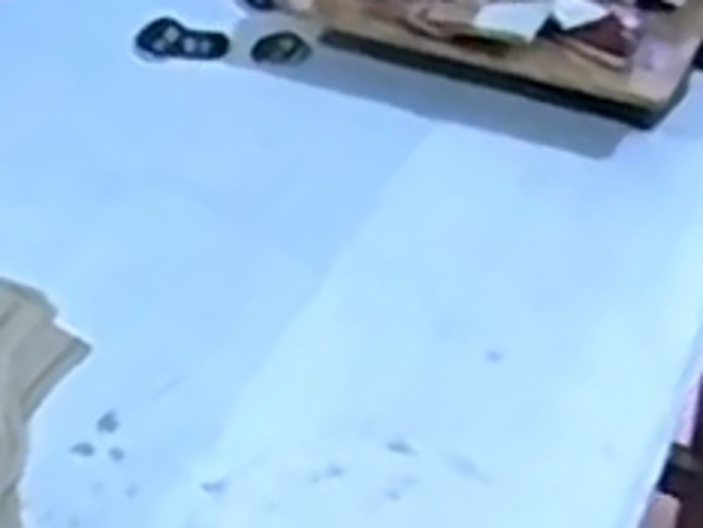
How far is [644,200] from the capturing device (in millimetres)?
1138

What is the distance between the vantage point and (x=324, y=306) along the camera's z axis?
1052mm

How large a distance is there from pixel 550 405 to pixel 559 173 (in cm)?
18.5

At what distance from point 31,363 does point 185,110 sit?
0.777 feet

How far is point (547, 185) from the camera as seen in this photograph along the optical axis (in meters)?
1.134

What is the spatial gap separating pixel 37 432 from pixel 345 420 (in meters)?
0.163

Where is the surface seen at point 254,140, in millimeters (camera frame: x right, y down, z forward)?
(-60, -77, 1152)

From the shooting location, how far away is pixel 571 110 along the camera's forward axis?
1158 mm

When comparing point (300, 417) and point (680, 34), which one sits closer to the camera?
point (300, 417)

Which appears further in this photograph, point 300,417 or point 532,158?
point 532,158

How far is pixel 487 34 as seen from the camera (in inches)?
45.30

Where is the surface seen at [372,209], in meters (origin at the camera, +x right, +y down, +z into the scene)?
(0.013, -0.032, 1.102)

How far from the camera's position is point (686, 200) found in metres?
1.144

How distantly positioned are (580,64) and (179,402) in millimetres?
333

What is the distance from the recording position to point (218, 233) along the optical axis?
1.103 meters

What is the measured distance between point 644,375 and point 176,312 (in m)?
0.270

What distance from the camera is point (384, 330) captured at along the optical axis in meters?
1.032

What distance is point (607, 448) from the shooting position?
100.7 centimetres

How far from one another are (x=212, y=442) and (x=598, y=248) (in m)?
0.276

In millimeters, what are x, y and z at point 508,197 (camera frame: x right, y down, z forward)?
(96, -40, 1118)
